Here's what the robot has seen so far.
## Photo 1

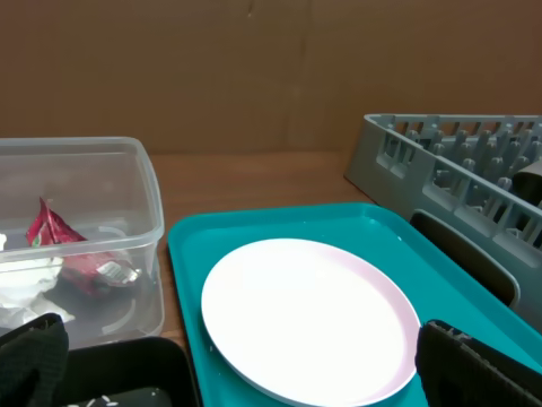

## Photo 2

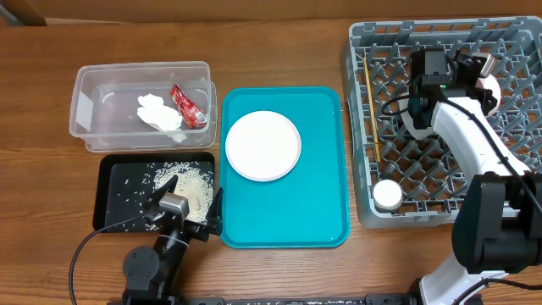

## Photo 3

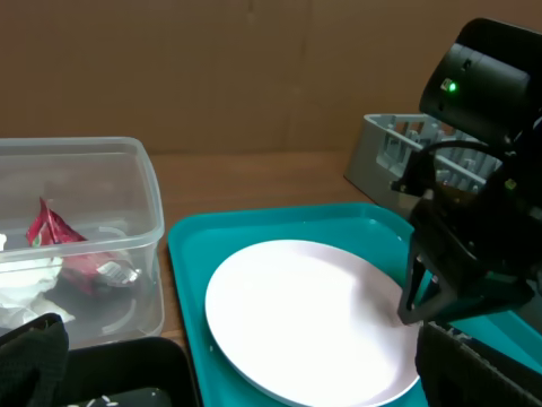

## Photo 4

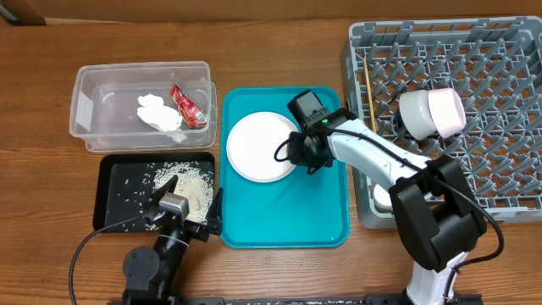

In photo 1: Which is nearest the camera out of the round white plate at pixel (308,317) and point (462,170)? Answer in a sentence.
The nearer to the camera, of the round white plate at pixel (308,317) and point (462,170), is the round white plate at pixel (308,317).
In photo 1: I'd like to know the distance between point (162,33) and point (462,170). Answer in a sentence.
Measured point to point, point (162,33) and point (462,170) are 17.0 in apart.
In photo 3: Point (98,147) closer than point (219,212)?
yes
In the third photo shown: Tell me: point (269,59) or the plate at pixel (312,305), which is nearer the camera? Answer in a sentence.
For point (269,59) versus the plate at pixel (312,305), closer to the camera is the plate at pixel (312,305).
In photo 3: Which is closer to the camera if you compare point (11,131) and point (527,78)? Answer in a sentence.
Of point (11,131) and point (527,78), the camera is closer to point (527,78).
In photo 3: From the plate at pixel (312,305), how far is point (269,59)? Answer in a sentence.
The distance of the plate at pixel (312,305) from point (269,59) is about 16.2 in.
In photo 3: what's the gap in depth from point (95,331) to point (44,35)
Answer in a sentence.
The camera's distance to point (44,35) is greater than its distance to point (95,331) by 7.7 in.
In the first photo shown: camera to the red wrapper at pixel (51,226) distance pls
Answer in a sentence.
The depth of the red wrapper at pixel (51,226) is 13.2 in.
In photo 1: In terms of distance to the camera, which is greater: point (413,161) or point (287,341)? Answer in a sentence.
Of the two, point (413,161) and point (287,341), the farther is point (413,161).
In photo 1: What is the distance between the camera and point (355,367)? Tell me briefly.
The camera sees point (355,367) at a depth of 11.3 in.
